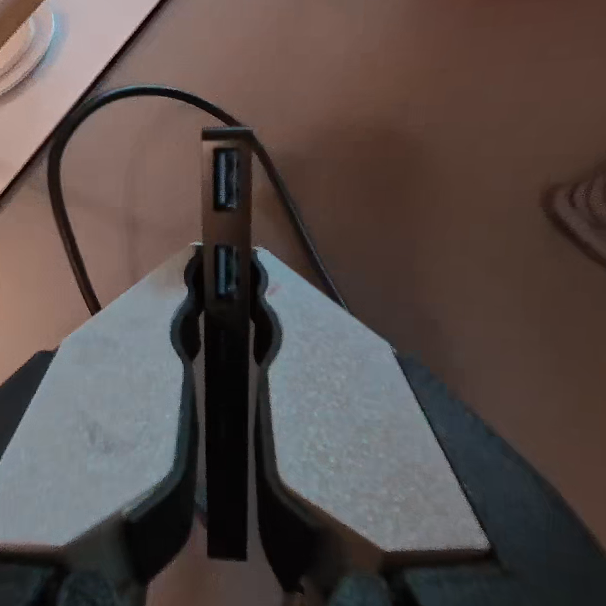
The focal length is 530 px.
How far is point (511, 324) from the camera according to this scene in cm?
18.0

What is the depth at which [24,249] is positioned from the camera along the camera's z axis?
0.233m

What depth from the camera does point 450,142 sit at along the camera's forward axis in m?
0.212

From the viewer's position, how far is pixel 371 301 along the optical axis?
0.192 m

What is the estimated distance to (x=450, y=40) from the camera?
0.232 metres

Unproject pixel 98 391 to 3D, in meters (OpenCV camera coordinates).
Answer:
(-0.034, 0.015, 0.082)

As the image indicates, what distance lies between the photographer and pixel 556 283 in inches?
7.20

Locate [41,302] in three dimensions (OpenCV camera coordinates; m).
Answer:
(-0.117, 0.000, 0.219)

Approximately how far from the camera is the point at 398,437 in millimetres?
81

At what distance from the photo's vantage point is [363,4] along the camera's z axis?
25.2 cm

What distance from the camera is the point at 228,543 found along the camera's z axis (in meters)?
0.126
